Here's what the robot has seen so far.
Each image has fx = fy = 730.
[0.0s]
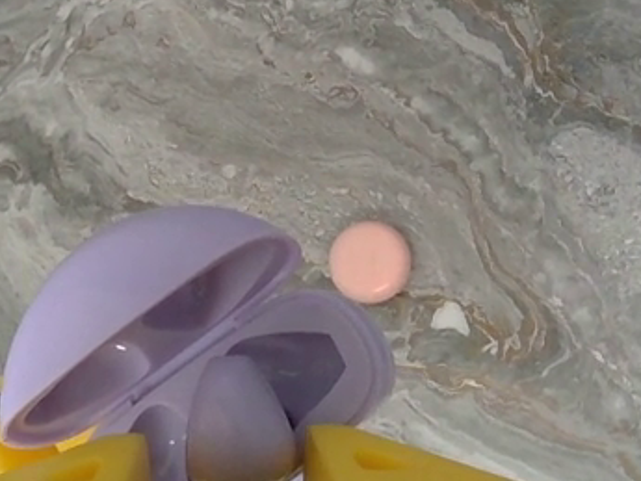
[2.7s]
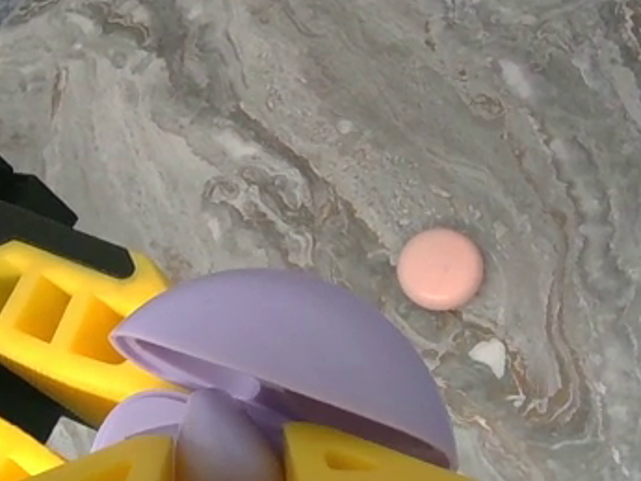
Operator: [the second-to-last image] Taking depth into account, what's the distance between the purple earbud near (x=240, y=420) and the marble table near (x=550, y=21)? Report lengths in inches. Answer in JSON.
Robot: {"estimate_in": 16.2}
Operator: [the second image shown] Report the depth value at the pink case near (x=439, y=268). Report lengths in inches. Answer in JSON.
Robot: {"estimate_in": 16.7}
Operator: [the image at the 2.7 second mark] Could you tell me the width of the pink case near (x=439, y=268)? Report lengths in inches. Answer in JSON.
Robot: {"estimate_in": 1.9}
